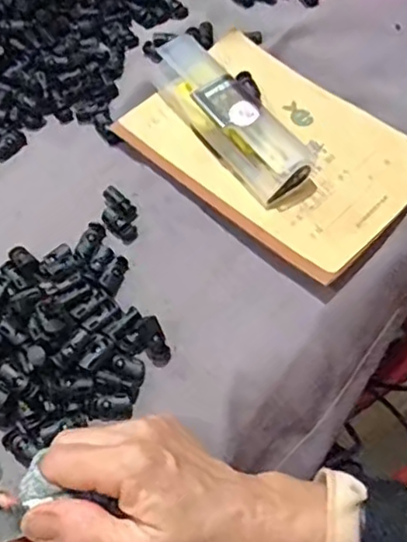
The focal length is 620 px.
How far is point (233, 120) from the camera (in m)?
0.446
